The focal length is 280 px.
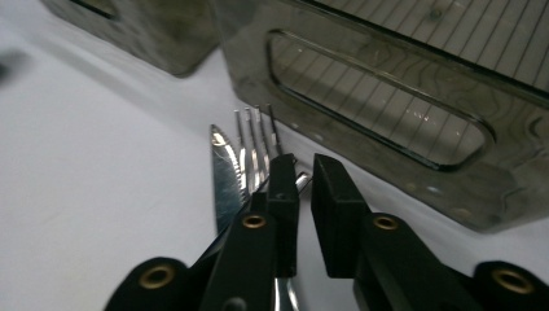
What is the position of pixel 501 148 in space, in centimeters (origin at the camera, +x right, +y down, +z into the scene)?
(6.7, -0.2, 8.2)

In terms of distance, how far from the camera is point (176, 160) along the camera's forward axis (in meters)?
0.152

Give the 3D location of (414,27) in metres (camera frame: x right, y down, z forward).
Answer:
(0.092, -0.084, 0.184)

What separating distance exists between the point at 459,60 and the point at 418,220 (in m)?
0.081

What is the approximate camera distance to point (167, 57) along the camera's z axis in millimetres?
166

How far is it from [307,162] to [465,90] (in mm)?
81

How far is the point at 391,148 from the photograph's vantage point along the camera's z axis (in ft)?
0.369

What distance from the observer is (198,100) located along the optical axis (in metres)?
0.169

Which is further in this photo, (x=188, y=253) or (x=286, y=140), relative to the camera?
(x=286, y=140)

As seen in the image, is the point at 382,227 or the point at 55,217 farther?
the point at 55,217

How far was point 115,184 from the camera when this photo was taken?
0.148 meters

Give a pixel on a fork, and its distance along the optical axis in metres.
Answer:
(255, 147), 0.149 metres

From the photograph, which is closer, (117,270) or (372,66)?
(372,66)

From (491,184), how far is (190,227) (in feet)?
0.403

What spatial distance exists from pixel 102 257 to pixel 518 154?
0.166 meters

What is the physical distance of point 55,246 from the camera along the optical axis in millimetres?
135

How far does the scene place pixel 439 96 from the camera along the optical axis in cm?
8.2

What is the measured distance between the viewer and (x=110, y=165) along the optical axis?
154mm
